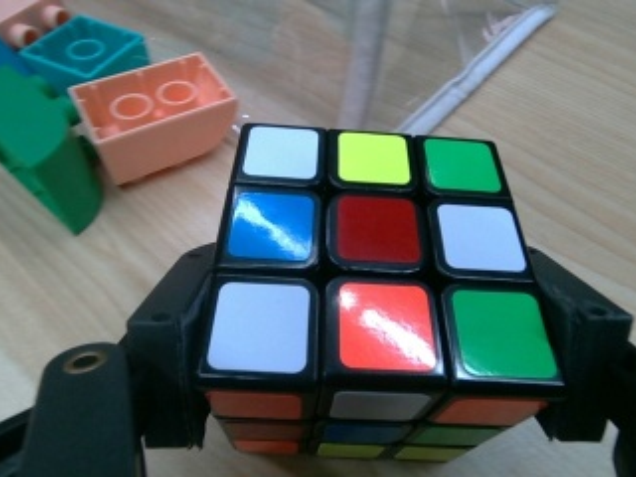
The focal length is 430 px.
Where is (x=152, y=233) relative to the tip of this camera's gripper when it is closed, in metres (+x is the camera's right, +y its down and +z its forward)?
(-0.065, -0.010, 0.031)

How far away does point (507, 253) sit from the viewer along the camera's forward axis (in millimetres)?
76

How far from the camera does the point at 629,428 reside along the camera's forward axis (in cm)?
6.3

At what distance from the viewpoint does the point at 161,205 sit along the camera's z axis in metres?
0.150

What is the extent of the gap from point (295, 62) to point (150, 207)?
102 millimetres

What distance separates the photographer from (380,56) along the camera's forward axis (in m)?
0.210

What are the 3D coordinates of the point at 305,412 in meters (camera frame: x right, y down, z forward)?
(-0.002, 0.028, 0.069)

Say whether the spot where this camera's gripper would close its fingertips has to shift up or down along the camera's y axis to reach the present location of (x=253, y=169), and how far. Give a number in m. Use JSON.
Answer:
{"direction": "up", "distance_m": 0.022}

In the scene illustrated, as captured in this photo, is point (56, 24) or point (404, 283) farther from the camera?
point (56, 24)

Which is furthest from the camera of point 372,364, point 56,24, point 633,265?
point 56,24

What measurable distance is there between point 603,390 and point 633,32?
0.858 ft

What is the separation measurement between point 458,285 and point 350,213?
0.022m

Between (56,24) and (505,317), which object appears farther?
(56,24)

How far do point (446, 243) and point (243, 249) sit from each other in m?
0.035

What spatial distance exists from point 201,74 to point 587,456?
0.170 metres

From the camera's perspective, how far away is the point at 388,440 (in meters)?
0.082

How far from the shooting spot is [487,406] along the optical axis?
0.066 meters

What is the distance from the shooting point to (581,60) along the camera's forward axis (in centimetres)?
22.2

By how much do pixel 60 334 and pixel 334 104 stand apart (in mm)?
134

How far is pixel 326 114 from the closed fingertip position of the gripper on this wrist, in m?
0.094

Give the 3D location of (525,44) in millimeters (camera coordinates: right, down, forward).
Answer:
(110, -102, 226)

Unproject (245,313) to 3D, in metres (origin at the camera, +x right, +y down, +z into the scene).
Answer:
(-0.011, 0.012, 0.067)

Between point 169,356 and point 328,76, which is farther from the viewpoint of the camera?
point 328,76

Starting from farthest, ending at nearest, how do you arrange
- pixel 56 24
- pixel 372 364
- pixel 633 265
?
pixel 56 24 > pixel 633 265 > pixel 372 364

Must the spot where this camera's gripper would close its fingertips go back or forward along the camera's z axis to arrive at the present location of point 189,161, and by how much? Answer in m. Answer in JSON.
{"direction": "forward", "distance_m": 0.051}

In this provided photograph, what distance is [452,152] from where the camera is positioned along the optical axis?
3.52 inches

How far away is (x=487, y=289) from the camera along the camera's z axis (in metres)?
0.071
